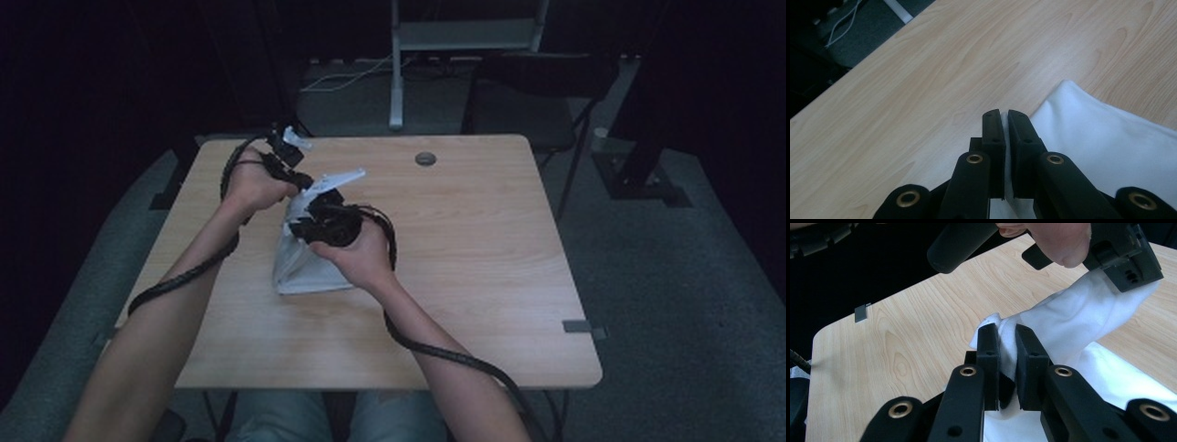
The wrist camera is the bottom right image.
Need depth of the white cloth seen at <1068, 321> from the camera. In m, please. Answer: 0.119 metres or so.
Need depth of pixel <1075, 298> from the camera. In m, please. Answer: 0.122 metres or so.
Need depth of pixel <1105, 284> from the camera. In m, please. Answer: 0.135 metres or so.
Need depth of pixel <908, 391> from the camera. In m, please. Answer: 0.245 metres or so.
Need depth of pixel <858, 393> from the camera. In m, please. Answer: 0.256 metres or so.
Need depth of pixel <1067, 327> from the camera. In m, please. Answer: 0.118 metres or so.
